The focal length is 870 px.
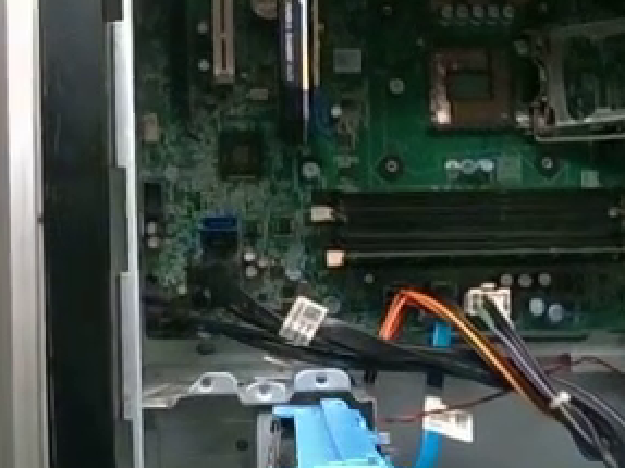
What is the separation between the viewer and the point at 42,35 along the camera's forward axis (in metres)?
0.259

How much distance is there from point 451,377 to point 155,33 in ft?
0.699

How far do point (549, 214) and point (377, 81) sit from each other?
10.3cm

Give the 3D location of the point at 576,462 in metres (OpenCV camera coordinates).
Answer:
(0.132, 0.114, 0.425)

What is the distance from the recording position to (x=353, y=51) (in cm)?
42.6

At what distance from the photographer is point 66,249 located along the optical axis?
0.252 meters

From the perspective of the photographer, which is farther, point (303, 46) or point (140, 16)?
point (140, 16)

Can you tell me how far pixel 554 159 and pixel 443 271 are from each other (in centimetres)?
7.8

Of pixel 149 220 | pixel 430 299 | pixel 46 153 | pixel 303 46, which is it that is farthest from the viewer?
pixel 149 220

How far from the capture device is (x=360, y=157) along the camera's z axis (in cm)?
42.0

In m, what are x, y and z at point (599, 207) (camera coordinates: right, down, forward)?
(0.135, -0.012, 0.415)

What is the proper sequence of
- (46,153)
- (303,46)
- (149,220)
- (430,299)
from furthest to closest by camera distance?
(149,220) > (430,299) > (303,46) > (46,153)

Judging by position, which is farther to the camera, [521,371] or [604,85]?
[604,85]

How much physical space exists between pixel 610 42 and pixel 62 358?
0.304 metres

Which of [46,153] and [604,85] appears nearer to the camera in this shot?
[46,153]

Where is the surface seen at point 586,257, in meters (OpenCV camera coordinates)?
(0.129, 0.012, 0.412)

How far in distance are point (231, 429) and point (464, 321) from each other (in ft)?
0.422

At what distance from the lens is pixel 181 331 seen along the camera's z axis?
0.404 m

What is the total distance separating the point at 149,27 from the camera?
0.423 m

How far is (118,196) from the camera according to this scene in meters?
0.261

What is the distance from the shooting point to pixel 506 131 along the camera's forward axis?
16.70 inches

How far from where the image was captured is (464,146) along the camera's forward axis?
423mm

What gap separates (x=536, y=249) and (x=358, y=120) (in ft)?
0.340
